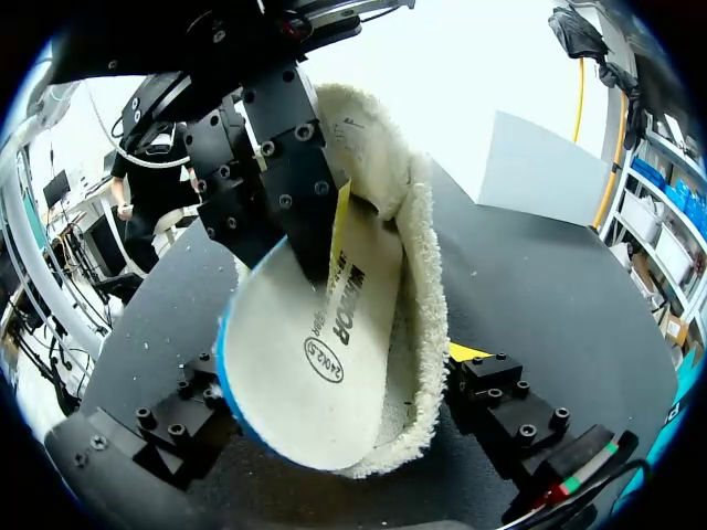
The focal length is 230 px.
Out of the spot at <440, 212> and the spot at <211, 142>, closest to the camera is the spot at <211, 142>.
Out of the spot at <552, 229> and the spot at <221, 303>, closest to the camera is the spot at <221, 303>.
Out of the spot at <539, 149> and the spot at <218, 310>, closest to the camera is the spot at <218, 310>.
